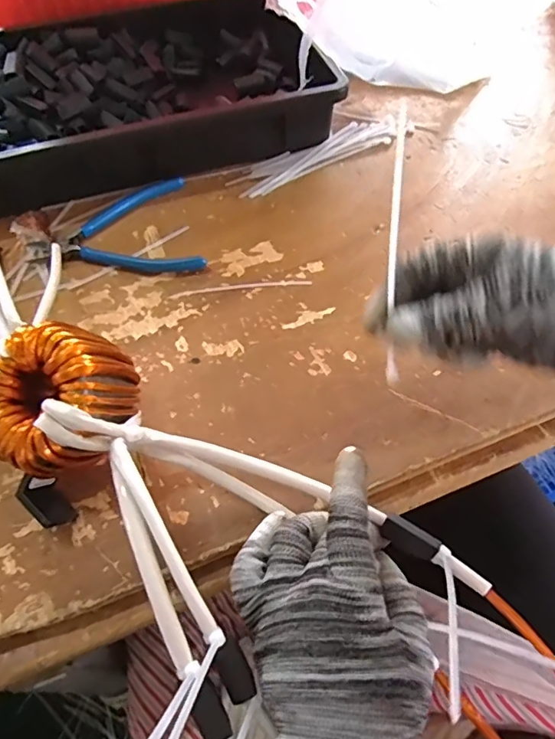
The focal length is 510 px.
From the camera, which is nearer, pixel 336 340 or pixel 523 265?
pixel 523 265

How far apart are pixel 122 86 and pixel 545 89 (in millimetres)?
452

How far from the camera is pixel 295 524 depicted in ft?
0.91

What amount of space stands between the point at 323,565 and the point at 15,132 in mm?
467

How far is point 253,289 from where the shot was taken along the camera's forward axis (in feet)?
1.35

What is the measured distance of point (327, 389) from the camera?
359 millimetres

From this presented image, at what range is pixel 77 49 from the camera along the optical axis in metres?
0.54

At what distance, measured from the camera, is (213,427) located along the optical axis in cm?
34.4

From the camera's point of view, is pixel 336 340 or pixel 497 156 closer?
pixel 336 340

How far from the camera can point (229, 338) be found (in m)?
0.39

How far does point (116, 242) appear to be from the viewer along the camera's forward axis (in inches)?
17.55

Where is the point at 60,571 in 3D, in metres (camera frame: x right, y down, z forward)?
(-0.125, 0.116, 0.296)

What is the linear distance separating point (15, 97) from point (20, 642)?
0.47m

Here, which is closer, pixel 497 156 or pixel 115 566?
pixel 115 566

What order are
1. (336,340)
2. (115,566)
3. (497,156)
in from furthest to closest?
(497,156)
(336,340)
(115,566)

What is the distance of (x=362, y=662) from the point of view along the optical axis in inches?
8.77

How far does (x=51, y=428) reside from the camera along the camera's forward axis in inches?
10.67

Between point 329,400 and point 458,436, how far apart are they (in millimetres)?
87

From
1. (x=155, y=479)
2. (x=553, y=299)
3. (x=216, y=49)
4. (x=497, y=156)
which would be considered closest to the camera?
(x=553, y=299)

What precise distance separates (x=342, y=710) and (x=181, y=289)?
0.31 meters

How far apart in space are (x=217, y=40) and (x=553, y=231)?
43.2cm

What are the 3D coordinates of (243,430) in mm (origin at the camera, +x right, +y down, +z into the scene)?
(-23, 41, 342)

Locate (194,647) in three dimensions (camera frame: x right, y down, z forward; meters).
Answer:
(-0.041, 0.136, 0.251)
